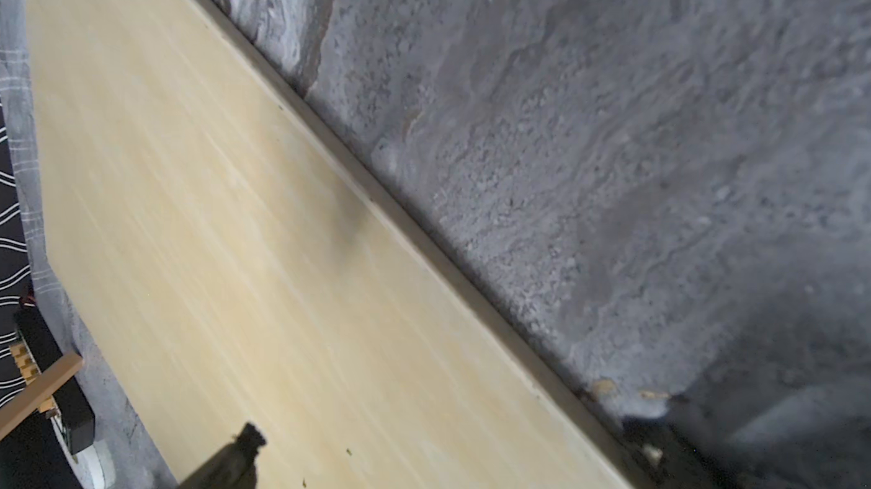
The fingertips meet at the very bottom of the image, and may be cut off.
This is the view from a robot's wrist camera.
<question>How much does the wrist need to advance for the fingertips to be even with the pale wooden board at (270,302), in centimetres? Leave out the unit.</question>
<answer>6.8</answer>
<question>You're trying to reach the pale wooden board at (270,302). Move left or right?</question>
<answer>left</answer>
